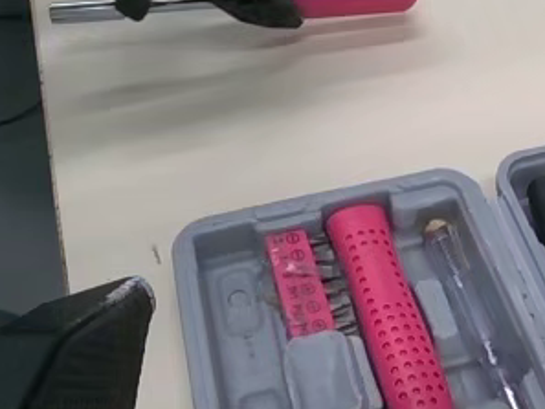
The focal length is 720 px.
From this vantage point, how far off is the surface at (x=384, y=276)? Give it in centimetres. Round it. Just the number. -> 25
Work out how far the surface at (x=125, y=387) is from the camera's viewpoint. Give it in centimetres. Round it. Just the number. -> 9
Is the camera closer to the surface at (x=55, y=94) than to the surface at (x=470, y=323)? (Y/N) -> N
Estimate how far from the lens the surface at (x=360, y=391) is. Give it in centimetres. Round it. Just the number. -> 23
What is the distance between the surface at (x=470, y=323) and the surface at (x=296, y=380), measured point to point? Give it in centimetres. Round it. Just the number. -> 6
